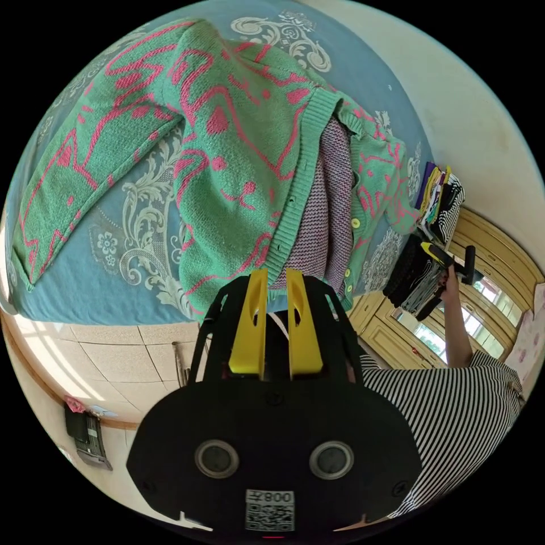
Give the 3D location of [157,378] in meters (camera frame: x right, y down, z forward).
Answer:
(-1.183, 1.014, 1.138)

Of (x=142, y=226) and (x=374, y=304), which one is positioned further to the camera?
(x=374, y=304)

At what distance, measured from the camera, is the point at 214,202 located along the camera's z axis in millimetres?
203

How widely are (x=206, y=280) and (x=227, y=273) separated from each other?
0.146 feet

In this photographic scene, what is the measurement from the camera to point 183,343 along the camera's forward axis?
109.9cm

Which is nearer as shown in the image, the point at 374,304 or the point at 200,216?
the point at 200,216

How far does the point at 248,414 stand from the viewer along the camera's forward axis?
4.2 cm

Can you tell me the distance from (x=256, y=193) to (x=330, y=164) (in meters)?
0.195

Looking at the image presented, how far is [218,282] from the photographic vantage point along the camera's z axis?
26.4 centimetres

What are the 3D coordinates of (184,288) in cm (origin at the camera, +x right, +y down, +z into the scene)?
(-16.4, 1.9, 26.1)

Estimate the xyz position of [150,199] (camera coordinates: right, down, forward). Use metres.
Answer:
(-0.196, -0.123, 0.186)

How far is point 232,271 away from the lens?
0.824 feet

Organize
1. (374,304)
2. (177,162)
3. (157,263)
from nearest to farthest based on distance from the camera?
(177,162), (157,263), (374,304)

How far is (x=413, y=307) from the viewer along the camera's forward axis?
2.529 feet

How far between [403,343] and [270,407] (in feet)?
7.298

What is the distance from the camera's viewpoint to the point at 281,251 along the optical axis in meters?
0.303

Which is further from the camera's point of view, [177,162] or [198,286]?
[198,286]

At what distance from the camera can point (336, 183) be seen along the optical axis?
29.4cm

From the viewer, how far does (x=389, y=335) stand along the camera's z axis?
1.605m

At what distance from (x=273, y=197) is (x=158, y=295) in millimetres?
285

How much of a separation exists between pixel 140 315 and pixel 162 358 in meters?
1.212

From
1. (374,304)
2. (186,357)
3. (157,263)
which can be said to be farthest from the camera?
(374,304)

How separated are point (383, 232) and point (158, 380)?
215.1 centimetres
